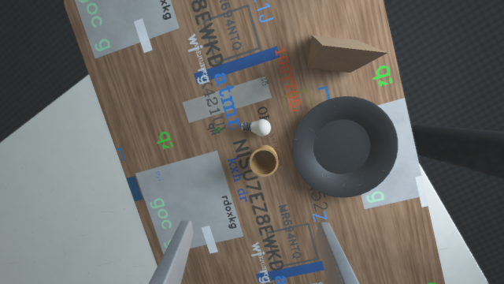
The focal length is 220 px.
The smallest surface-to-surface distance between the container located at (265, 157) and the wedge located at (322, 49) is 4.8 in.
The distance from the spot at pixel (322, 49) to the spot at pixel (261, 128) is 5.0 in.
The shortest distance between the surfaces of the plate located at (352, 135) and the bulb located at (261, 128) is 1.4 in.
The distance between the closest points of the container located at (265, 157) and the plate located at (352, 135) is 0.9 in.
